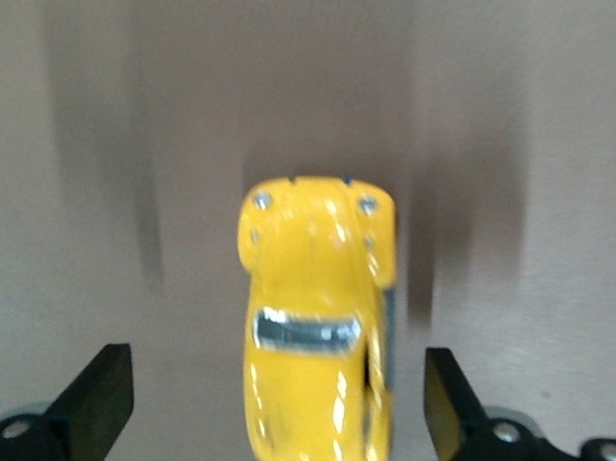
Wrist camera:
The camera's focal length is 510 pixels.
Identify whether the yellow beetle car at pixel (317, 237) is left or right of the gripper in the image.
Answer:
right
